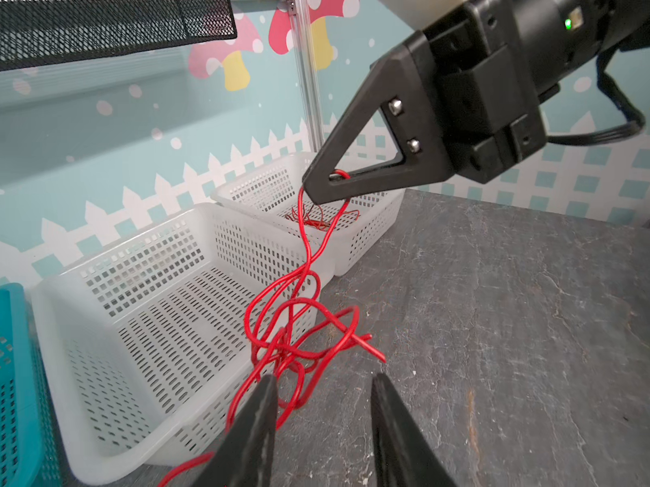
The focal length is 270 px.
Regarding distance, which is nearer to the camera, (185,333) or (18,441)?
(18,441)

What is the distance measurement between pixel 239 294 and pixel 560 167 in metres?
0.622

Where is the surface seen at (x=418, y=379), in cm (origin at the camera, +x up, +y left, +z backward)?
(-13.9, -10.3, -30.6)

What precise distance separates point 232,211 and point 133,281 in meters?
0.193

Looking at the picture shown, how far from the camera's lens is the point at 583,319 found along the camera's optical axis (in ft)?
1.094

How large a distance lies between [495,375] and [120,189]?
63.3cm

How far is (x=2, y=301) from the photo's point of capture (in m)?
0.372

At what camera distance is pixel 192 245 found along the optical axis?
505 millimetres

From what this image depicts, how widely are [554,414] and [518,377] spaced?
0.037 meters

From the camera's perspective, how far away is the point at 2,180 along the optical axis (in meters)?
0.384

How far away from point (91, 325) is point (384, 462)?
0.481m

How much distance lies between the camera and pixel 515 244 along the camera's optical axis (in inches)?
17.91

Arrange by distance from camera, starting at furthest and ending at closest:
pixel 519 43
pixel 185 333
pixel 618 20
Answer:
pixel 185 333
pixel 618 20
pixel 519 43

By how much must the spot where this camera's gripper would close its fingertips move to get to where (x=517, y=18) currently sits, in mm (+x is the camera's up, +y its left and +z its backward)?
(142, -87, -23)

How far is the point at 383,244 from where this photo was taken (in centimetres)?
50.8

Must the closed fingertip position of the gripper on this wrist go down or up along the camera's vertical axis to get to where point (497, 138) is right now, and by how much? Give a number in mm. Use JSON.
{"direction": "up", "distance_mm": 90}

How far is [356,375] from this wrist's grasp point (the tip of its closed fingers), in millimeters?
245

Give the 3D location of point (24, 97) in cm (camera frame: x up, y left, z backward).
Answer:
(19.6, 43.1, -38.0)

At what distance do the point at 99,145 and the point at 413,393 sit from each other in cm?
58.9

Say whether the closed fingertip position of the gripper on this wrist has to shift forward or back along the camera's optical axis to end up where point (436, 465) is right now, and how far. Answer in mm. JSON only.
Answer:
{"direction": "back", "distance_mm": 39}

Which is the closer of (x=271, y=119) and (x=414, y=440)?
(x=414, y=440)

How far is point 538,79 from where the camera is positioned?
0.423 ft

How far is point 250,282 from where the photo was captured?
0.457 m

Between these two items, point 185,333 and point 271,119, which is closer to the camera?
point 185,333

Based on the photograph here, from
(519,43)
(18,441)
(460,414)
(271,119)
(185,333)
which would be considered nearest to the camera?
(519,43)

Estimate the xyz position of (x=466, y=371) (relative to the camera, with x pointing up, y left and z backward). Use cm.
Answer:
(-13.0, -15.5, -30.5)

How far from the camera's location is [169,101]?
51.9 cm
